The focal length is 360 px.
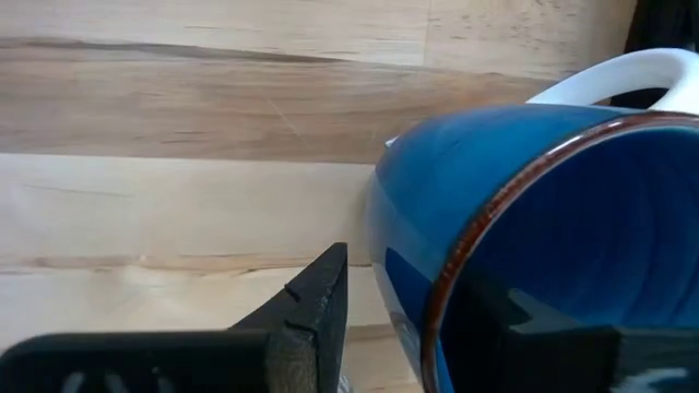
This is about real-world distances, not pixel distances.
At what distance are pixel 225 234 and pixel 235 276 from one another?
22 mm

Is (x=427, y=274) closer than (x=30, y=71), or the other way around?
(x=427, y=274)

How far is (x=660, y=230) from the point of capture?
11.5 centimetres

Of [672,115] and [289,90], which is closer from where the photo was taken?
[672,115]

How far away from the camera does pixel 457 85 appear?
160 millimetres

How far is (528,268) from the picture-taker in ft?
0.444

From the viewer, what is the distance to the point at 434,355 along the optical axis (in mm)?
75

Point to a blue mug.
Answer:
[513, 218]

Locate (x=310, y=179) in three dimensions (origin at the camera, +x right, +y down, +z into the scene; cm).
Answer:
(-2.0, -0.8, 16.0)

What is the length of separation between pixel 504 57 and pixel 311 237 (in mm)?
121

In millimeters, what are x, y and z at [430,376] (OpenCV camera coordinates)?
(16, 39, 76)

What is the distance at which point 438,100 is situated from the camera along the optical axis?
0.525 ft

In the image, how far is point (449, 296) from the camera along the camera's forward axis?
0.236 feet

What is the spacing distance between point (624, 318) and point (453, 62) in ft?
0.387

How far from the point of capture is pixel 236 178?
0.504 feet

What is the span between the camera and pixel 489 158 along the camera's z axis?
0.076 m

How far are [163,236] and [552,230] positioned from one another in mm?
160

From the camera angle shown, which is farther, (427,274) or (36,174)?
(36,174)
